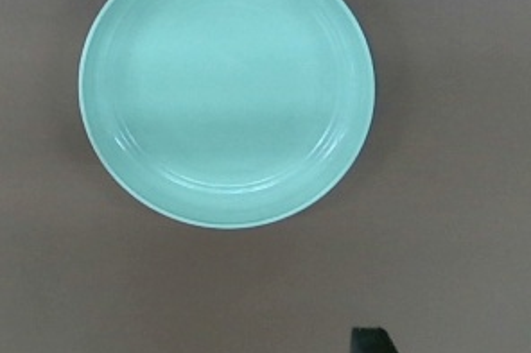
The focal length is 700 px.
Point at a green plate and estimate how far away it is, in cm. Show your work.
Position in the image: (228, 68)
Opposite edges: (79, 87), (374, 87)
Span in the image = 374 - 79 = 295 px
Actual span ≈ 19.6 cm
Depth = focal length * actual span / span in the image = 700 * 19.6 / 295 = 46.5 cm
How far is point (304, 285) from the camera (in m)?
0.526
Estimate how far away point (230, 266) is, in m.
0.526
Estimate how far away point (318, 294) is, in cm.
52.7
